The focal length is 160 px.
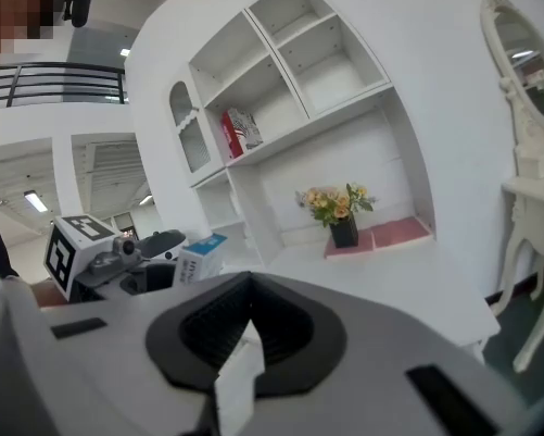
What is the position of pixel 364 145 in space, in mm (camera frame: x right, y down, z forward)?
(412, -306, 632)

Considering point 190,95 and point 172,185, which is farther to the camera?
point 172,185

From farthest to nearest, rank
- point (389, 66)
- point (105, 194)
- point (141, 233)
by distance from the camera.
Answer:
point (141, 233) > point (105, 194) > point (389, 66)

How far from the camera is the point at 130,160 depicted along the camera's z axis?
2.159m

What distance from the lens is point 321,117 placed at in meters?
0.477

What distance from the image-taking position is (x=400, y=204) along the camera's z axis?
644 millimetres

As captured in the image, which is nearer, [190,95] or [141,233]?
[190,95]

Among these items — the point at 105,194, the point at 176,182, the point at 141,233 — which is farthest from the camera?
the point at 141,233

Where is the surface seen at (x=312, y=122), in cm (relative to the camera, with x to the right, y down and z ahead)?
(14.1, -31.5, 48.7)

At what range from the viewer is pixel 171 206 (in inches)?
56.36

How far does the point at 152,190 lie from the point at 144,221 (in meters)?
5.399

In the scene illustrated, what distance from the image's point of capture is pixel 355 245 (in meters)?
0.628

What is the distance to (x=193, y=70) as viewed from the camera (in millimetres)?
600

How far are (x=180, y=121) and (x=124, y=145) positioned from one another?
183.2 cm

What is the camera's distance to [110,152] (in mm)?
1591

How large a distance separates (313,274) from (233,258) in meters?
0.543

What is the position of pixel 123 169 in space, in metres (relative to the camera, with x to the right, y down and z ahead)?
(-2.816, -0.846, 2.304)

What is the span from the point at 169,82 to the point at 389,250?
135.2 centimetres

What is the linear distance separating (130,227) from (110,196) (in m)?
2.614

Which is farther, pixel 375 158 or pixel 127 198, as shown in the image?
pixel 127 198

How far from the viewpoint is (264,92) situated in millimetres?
700

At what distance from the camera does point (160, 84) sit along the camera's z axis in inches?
38.94

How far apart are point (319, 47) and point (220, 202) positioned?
960 mm
